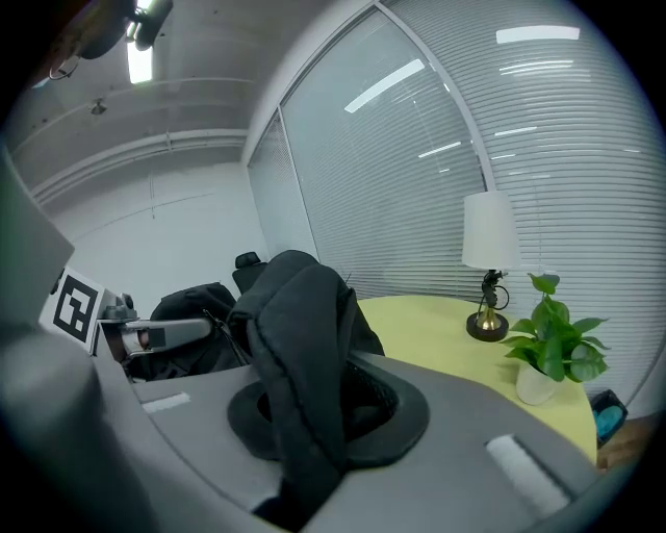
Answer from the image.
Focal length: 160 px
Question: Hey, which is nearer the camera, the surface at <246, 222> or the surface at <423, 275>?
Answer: the surface at <423, 275>

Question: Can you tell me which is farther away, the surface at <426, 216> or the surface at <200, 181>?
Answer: the surface at <200, 181>

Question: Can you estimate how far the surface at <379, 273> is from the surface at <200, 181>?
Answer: 256.7 cm

